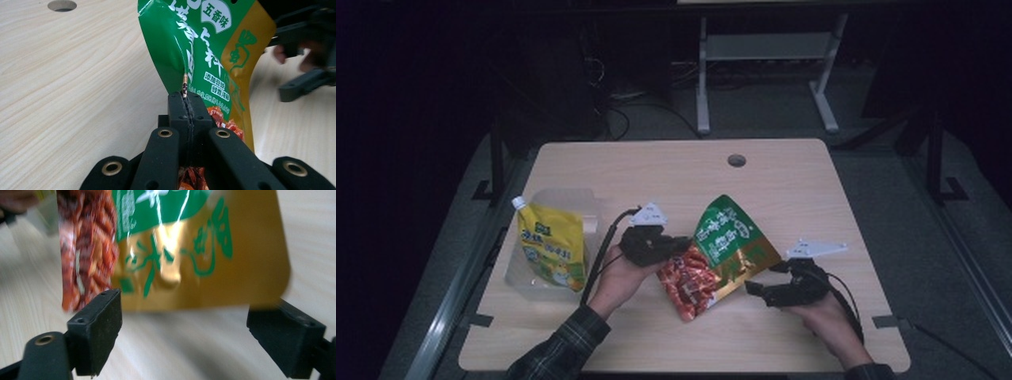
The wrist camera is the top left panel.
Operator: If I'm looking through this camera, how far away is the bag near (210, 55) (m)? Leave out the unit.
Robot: 0.150
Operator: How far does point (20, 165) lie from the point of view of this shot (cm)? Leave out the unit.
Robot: 15.5
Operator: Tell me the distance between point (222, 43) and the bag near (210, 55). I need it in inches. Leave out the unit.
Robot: 1.2
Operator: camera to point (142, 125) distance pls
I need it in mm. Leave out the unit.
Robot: 198
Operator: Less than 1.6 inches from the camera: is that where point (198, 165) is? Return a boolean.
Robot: False
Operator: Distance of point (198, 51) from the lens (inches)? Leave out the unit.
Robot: 5.5
